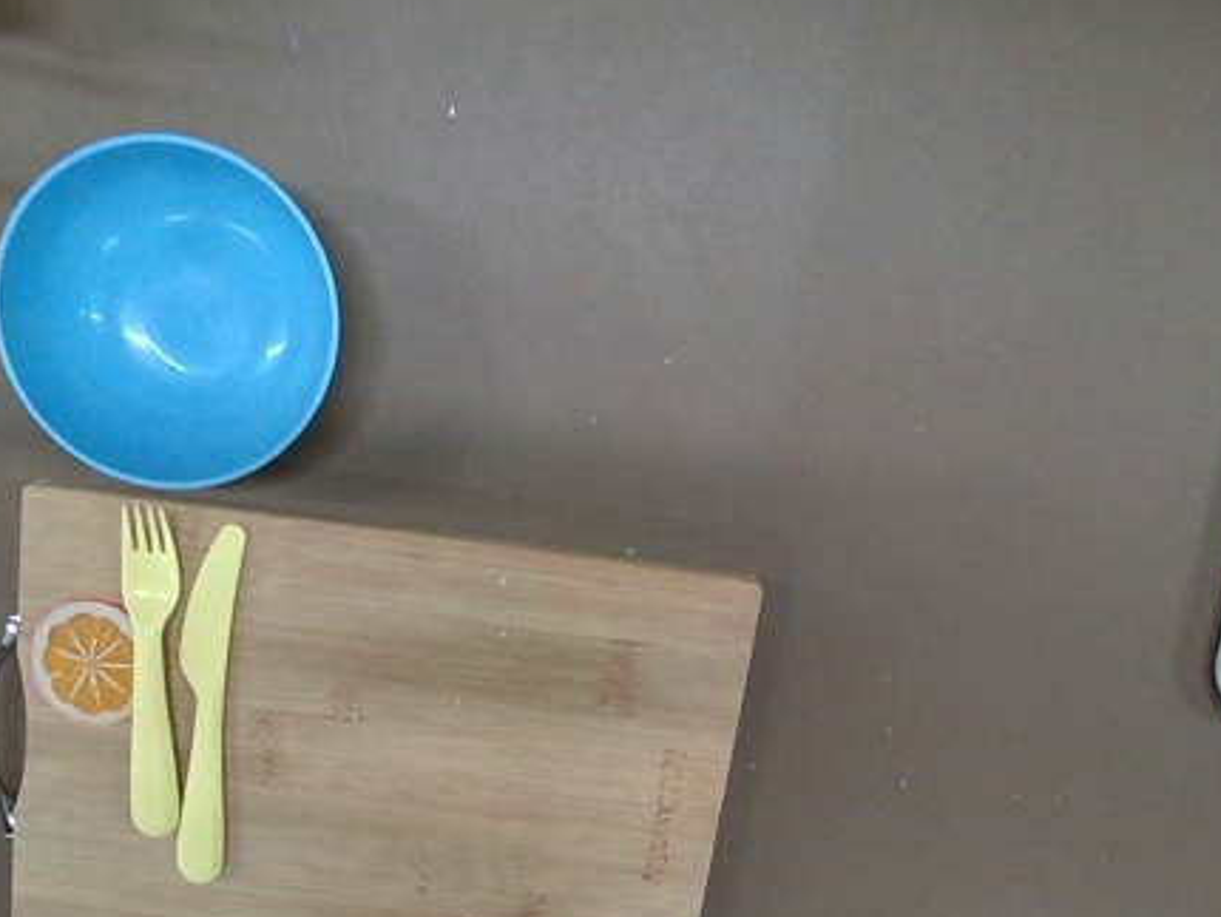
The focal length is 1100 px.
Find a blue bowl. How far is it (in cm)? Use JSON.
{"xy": [166, 302], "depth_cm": 46.0}
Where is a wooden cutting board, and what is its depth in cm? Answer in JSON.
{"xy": [481, 731], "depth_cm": 50.4}
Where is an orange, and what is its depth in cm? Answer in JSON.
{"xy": [83, 637], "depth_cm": 49.1}
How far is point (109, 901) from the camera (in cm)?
52.5
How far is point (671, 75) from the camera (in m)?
0.453
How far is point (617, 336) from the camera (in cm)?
47.8
